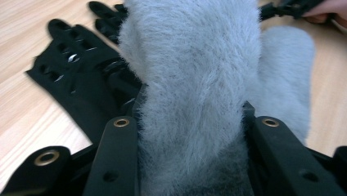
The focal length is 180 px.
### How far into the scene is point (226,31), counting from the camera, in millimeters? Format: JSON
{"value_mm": 84}

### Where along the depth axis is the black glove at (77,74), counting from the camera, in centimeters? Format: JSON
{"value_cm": 20.9}

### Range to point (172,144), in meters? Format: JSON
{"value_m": 0.078}

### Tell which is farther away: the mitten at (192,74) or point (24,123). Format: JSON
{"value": "point (24,123)"}

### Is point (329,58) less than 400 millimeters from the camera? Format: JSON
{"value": true}

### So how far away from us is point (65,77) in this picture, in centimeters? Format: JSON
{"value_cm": 20.7}

